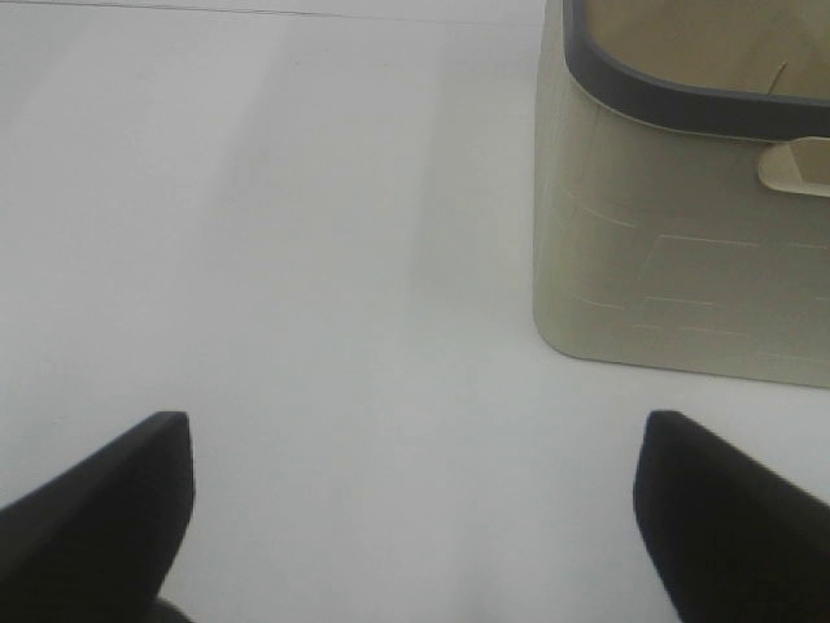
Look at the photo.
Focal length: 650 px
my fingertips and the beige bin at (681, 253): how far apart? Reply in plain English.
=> From the end effector fingertips to the beige bin at (681, 253) it is 239 mm.
